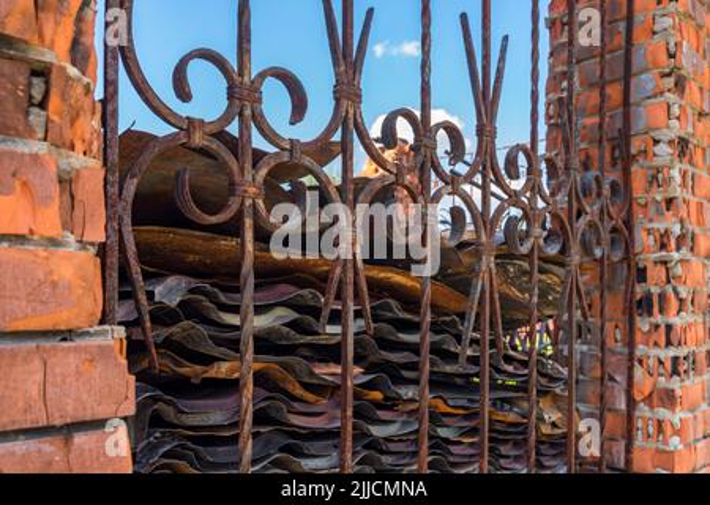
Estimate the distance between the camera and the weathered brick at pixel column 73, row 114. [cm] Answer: I'd estimate 81.2 cm.
